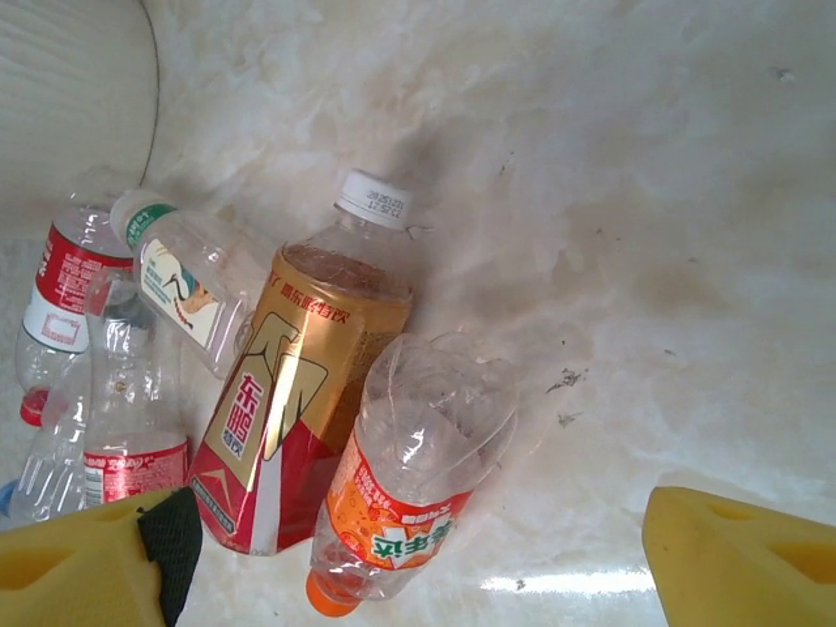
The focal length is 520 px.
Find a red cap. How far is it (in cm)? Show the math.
Pixel: (33, 401)
Endpoints: (29, 424), (37, 388)
Apparent size = sqrt((37 - 29)^2 + (424 - 388)^2) = 37 px
Actual size ≈ 3.2 cm
Distance = focal length * actual size / apparent size = 520 * 3.2 / 37 = 45.0 cm
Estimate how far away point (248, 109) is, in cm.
32.5
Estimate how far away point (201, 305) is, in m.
0.253
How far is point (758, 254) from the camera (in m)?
0.171
